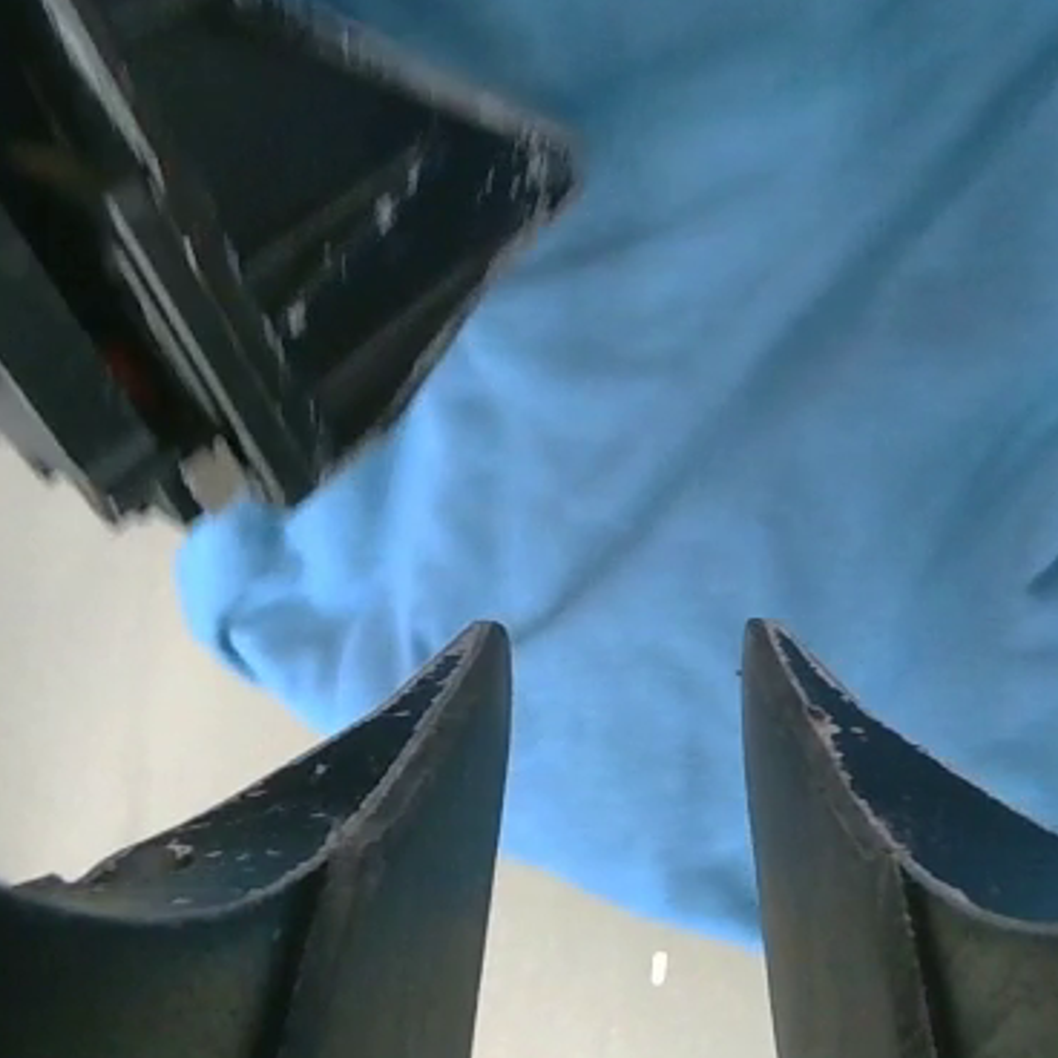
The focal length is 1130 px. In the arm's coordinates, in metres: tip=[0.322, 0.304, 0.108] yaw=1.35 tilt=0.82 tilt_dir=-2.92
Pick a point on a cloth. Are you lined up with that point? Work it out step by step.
Cloth: pixel (1045, 309)
Where the gripper would land if lowered vertically: (774, 554)
Gap right in the picture ≈ 0.044 m
Gap up in the picture ≈ 0.045 m
Picture right, in the arm's axes = (cos(yaw), sin(yaw)) = (cos(1.35), sin(1.35)) = (0.219, 0.976)
Picture up, in the arm's axes = (-sin(yaw), cos(yaw)) = (-0.976, 0.219)
Move = gap right × picture right + gap up × picture up = 0.044 × (0.219, 0.976) + 0.045 × (-0.976, 0.219) = (-0.034, 0.053) m
New position = tip + move = (0.322, 0.304) + (-0.034, 0.053) = (0.288, 0.357) m
Distance to move = √((-0.034)² + 0.053²) = 0.063 m
Lined up (within 0.02 m)? 0.063 ≥ 0.02, so no
